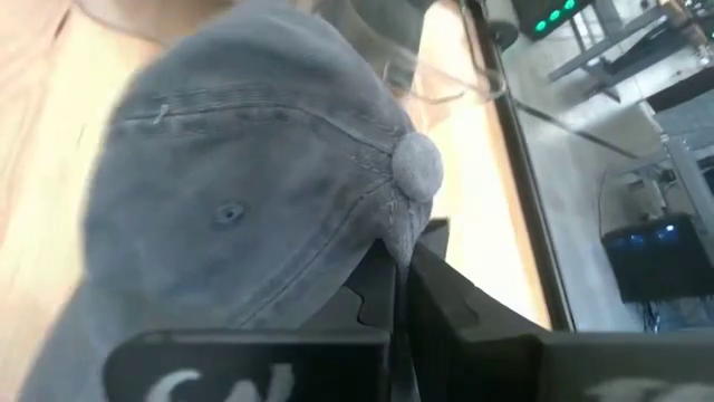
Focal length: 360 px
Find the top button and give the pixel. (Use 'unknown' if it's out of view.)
[418, 168]
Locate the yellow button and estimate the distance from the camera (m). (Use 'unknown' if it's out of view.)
unknown
